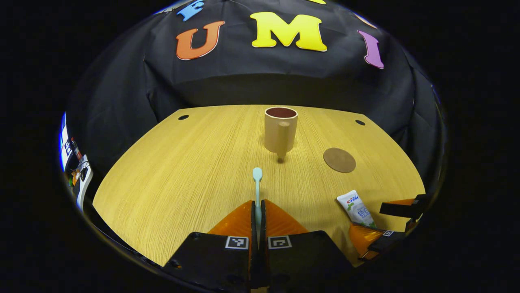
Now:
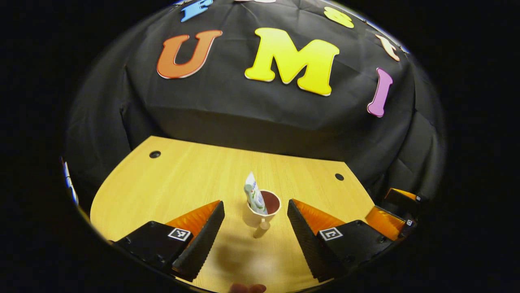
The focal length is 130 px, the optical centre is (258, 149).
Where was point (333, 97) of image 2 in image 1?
[330, 52]
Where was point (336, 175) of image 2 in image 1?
[357, 121]
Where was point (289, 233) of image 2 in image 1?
[314, 157]
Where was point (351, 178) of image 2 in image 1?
[373, 125]
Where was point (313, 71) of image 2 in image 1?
[306, 35]
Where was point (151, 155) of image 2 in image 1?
[179, 118]
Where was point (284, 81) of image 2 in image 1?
[285, 45]
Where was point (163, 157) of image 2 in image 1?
[191, 117]
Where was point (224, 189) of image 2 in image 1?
[247, 127]
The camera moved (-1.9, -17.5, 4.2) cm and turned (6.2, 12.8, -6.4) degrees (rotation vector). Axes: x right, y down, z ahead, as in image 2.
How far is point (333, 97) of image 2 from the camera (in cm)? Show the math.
Match in image 1: (330, 52)
Lens distortion: too large to triangulate
Estimated depth: about 42.2 cm
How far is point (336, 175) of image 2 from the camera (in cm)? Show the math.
Match in image 1: (357, 121)
Lens distortion: too large to triangulate
Estimated depth: about 49.3 cm
